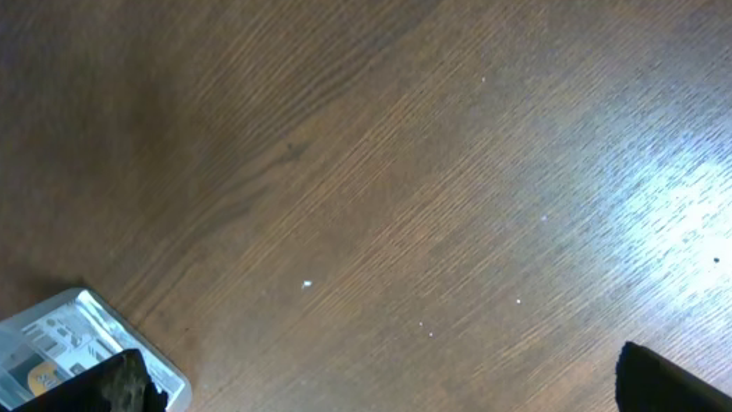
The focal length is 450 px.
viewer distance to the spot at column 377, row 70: 26 centimetres
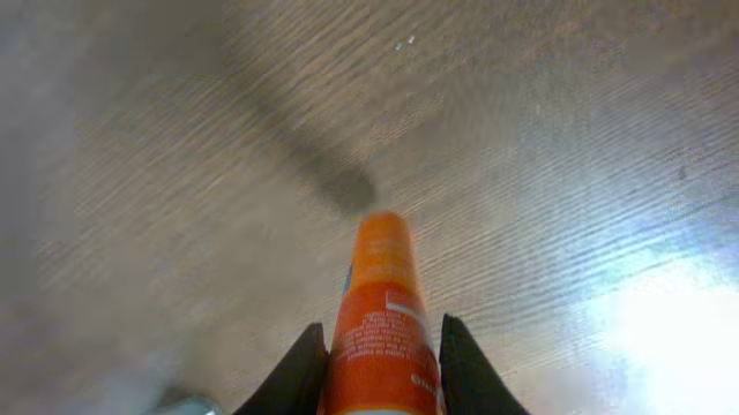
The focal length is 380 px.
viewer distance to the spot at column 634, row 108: 18 centimetres
